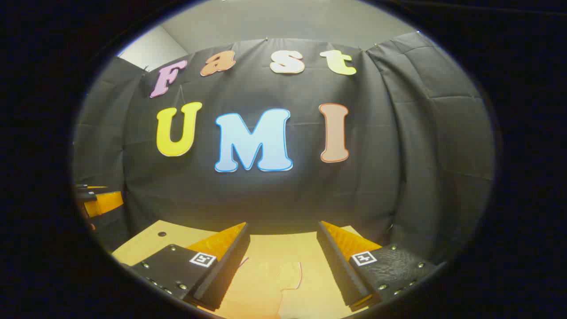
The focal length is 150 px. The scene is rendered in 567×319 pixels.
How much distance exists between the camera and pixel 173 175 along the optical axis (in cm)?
64.8

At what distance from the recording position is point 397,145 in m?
0.595

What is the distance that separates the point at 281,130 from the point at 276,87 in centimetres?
27.6

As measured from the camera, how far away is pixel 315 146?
2.181 ft

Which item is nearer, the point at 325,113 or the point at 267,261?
the point at 267,261

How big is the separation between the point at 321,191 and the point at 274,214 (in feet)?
0.879

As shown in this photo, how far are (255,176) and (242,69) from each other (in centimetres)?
72.5

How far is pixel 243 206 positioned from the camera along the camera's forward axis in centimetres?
66.0

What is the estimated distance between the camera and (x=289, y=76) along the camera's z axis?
26.28 inches

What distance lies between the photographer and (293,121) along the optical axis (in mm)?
668

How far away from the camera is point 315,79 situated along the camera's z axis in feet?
2.186

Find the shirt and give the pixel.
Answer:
[270,283]

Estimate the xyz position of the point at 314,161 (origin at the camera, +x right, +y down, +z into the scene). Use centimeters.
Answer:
(14.9, 1.2, 66.6)

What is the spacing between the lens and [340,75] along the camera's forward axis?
660 mm

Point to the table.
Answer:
[146,241]

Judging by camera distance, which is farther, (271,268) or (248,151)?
(248,151)

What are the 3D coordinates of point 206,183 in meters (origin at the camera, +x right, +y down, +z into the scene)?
(-0.398, 0.139, 0.657)

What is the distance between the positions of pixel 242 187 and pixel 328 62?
3.189 ft
